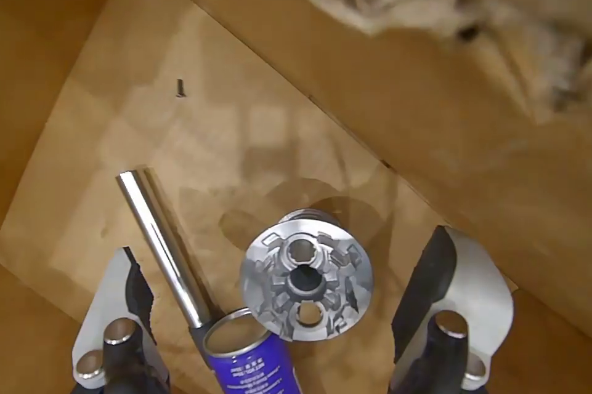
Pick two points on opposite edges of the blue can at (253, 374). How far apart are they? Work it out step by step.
True size: about 4.1 cm
Endpoints: (222, 387), (290, 359)
Size in the image = sqrt((290 - 222)^2 + (387 - 359)^2) = 74 px
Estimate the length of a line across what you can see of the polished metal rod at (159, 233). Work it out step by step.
True size: about 10.5 cm
Endpoints: (129, 171), (205, 326)
Size in the image = sqrt((205 - 129)^2 + (326 - 171)^2) = 173 px
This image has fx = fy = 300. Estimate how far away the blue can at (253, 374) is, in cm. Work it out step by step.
Depth = focal length * true size / size in the image = 300 * 4.1 / 74 = 16.6 cm
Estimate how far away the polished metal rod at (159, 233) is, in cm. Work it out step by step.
Depth = focal length * true size / size in the image = 300 * 10.5 / 173 = 18.2 cm
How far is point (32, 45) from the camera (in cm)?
13.5
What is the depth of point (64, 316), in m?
0.219
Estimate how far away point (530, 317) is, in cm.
16.9
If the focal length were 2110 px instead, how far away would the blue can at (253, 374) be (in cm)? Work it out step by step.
Depth = focal length * true size / size in the image = 2110 * 4.1 / 74 = 116.9 cm
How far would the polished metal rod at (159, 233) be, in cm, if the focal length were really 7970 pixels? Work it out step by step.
Depth = focal length * true size / size in the image = 7970 * 10.5 / 173 = 483.7 cm
